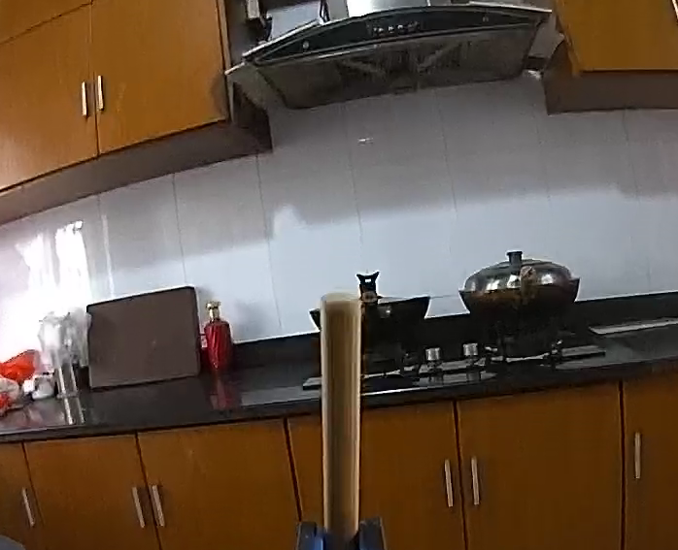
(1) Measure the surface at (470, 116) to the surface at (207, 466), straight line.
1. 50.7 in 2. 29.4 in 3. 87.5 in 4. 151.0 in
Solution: 1. 50.7 in
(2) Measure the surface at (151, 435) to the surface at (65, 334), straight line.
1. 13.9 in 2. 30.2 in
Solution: 2. 30.2 in
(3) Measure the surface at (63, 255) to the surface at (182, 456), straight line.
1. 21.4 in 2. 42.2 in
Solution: 2. 42.2 in
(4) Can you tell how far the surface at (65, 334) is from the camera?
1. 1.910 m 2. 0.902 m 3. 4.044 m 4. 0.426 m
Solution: 1. 1.910 m
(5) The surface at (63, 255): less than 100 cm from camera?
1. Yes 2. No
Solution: 2. No
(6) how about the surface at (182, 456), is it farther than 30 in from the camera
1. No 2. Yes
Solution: 2. Yes
